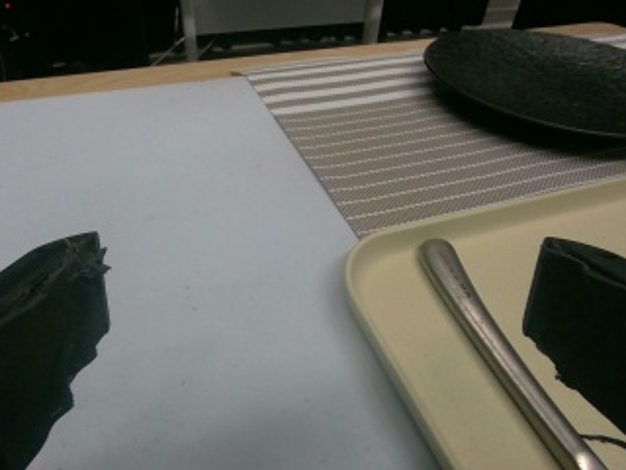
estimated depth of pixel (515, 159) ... 30 cm
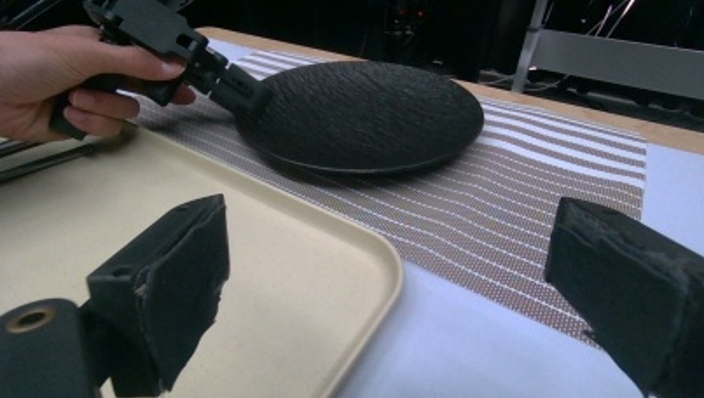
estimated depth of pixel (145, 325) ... 6 cm
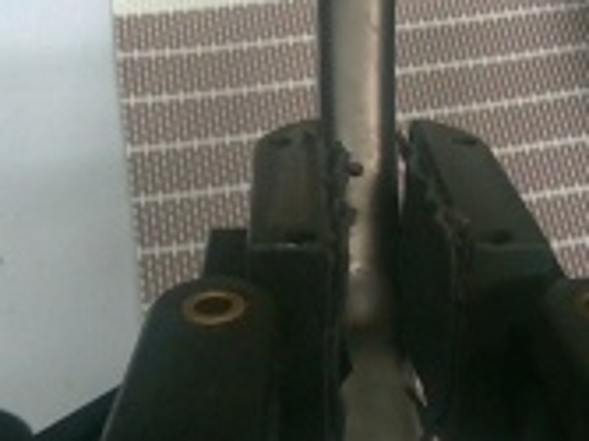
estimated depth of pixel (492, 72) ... 20 cm
